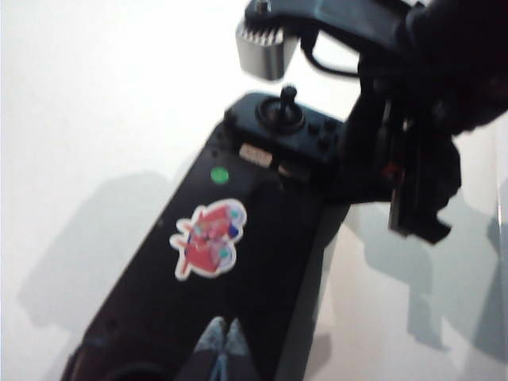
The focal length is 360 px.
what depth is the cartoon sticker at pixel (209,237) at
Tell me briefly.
From the lens, the cartoon sticker at pixel (209,237) is about 7.2 in away.
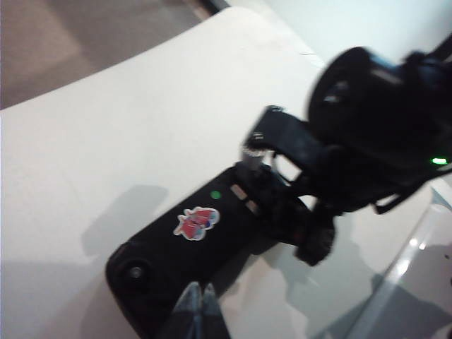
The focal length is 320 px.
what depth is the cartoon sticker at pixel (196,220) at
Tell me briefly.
From the lens, the cartoon sticker at pixel (196,220) is about 13.5 in away.
